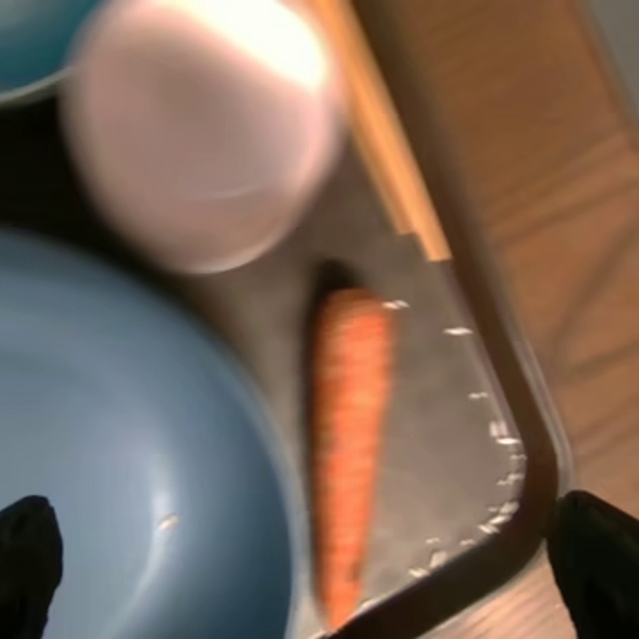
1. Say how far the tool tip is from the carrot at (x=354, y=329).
Roughly 10.3 centimetres.
